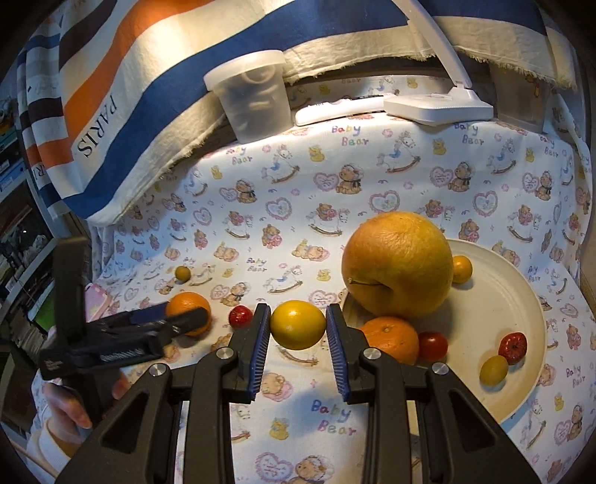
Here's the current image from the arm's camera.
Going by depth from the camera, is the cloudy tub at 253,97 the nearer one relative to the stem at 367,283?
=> no
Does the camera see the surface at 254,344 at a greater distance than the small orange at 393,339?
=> no
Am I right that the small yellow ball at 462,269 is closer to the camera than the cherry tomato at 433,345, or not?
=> no
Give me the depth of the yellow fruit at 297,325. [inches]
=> 4.7
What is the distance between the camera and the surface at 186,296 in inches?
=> 8.4
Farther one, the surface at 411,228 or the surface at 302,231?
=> surface at 302,231
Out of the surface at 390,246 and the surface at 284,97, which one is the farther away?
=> surface at 284,97
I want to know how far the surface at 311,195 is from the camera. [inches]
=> 10.5
